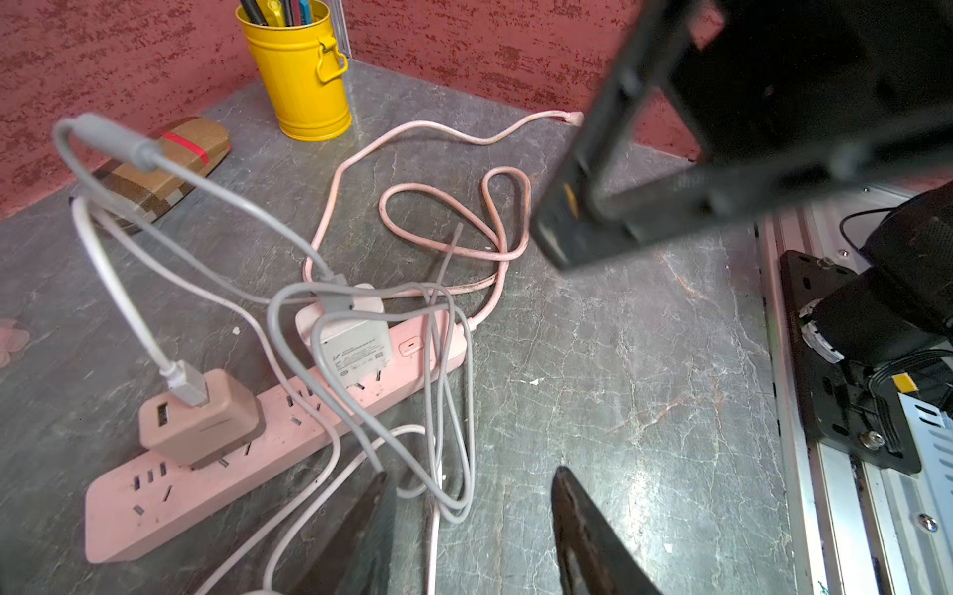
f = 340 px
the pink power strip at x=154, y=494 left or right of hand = Left.
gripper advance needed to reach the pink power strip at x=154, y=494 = 0.058 m.
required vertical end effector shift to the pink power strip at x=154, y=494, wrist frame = 0.090 m down.
